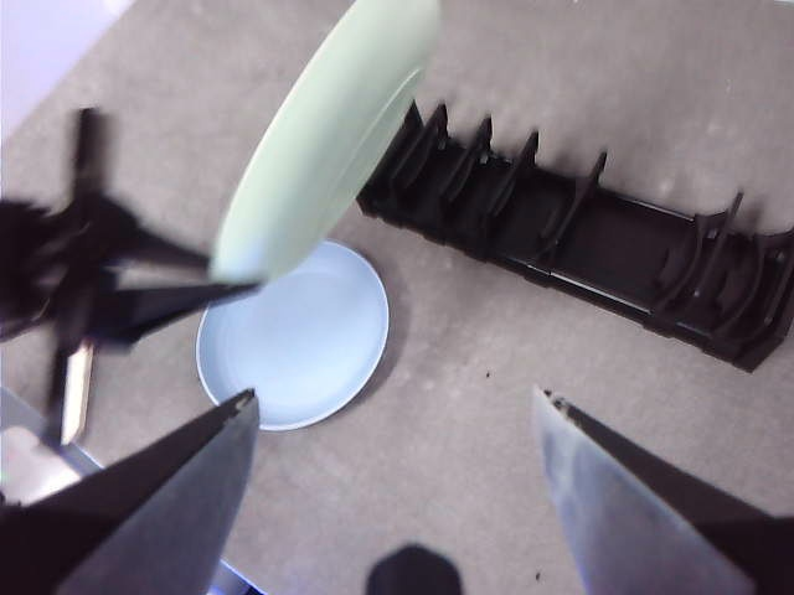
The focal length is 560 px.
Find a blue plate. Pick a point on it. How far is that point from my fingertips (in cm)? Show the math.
Where the fingertips would meet: at (406, 403), depth ≈ 13.4 cm
Blue plate: at (299, 341), depth ≈ 56.7 cm
Ahead = object depth − fingertip depth = 56.7 − 13.4 = 43.3 cm
Right of the fingertips ≈ -10.9 cm
Down from the fingertips ≈ 2.0 cm
Straight-line distance = √(ahead² + right² + down²) = √(43.3² + (-10.9)² + 2.0²) = 44.7 cm
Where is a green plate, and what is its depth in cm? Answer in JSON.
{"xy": [329, 138], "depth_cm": 30.1}
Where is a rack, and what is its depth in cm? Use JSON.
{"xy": [583, 237], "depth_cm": 54.3}
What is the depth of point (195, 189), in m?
0.68
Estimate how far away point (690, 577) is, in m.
0.08
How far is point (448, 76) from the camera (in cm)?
67.5
